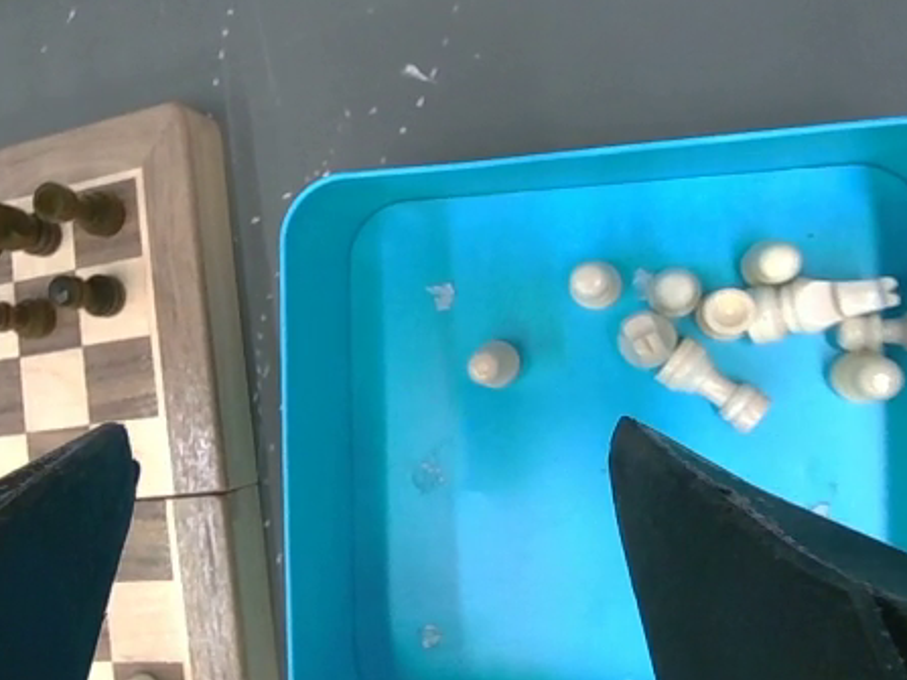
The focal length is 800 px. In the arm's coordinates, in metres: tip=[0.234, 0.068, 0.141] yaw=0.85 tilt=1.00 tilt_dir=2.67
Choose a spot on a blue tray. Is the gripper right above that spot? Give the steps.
Blue tray: at (471, 662)
Where the gripper would land: (510, 419)
Gap right in the image ≈ -0.014 m
Gap up in the image ≈ -0.084 m
Image right, in the arm's axes = (cos(yaw), sin(yaw)) = (cos(0.85), sin(0.85)) = (0.660, 0.751)
Image up, in the arm's axes = (-sin(yaw), cos(yaw)) = (-0.751, 0.660)
Move = gap right × image right + gap up × image up = -0.014 × (0.660, 0.751) + (-0.084) × (-0.751, 0.660) = (0.054, -0.066) m
Goal = tip + move = (0.234, 0.068) + (0.054, -0.066) = (0.288, 0.002) m
Length of the move = √(0.054² + (-0.066)²) = 0.085 m
Lined up (within 0.02 m)? 0.085 ≥ 0.02, so no
